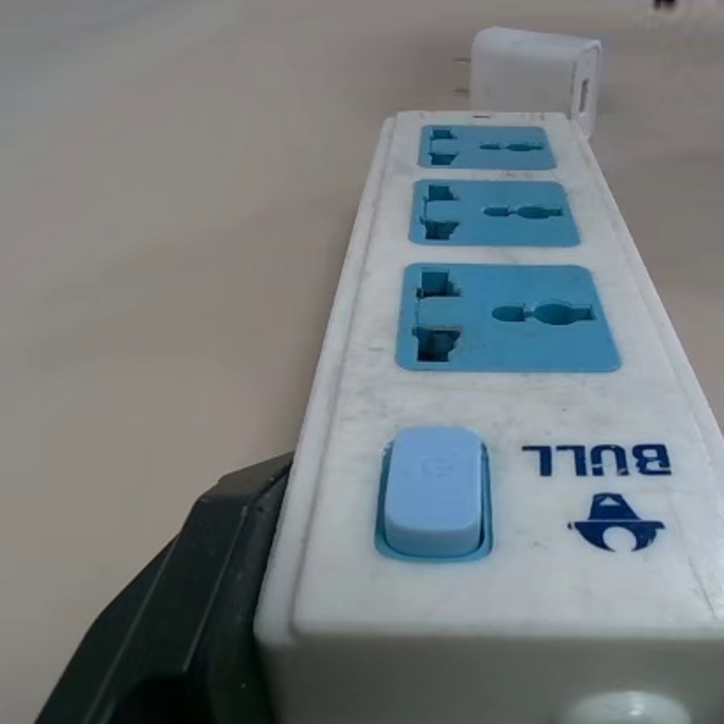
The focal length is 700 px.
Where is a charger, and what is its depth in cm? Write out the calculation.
Location: (536, 72)
Opposite edges: (470, 74), (597, 90)
Apparent span = sqrt((597 - 470)^2 + (90 - 74)^2) = 128 px
Real span ≈ 4.9 cm
Depth = focal length * real span / apparent span = 700 * 4.9 / 128 = 26.8 cm
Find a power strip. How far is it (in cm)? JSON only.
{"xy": [514, 403], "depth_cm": 9.3}
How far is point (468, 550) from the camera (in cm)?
7.3
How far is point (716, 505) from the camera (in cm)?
7.8
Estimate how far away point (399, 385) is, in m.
0.096
